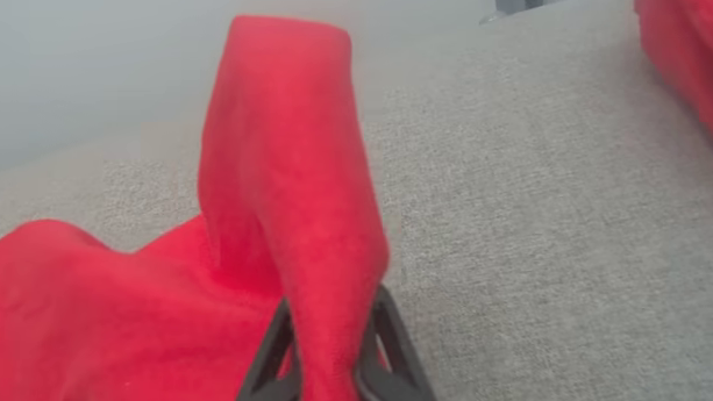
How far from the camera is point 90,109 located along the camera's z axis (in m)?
0.719

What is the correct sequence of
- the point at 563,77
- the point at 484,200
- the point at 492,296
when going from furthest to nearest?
1. the point at 563,77
2. the point at 484,200
3. the point at 492,296

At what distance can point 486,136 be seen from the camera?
0.889ft

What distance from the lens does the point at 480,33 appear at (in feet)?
1.221

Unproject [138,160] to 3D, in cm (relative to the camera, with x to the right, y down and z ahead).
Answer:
(-14.0, -2.5, 36.5)

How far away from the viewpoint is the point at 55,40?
0.665 meters

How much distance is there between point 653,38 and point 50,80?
67.0 centimetres

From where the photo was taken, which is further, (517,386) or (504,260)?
(504,260)

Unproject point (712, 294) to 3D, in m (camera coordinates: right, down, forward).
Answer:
(0.109, 0.029, 0.178)

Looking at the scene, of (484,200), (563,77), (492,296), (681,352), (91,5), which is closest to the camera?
(681,352)

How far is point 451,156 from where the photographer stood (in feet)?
0.870

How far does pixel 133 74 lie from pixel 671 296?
65.6 cm

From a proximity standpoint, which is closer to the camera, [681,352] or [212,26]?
[681,352]

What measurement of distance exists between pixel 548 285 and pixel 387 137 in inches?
4.96

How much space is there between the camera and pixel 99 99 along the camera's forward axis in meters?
0.712

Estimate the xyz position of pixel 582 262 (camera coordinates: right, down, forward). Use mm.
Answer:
(77, 21, 199)

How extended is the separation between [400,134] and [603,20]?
13.7 cm

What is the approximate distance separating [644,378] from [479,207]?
9.1cm

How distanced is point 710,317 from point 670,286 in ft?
0.049

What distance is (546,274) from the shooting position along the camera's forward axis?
0.199 m

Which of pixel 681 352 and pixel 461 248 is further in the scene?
pixel 461 248

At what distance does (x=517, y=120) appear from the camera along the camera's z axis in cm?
27.4

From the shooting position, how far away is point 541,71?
0.305 m
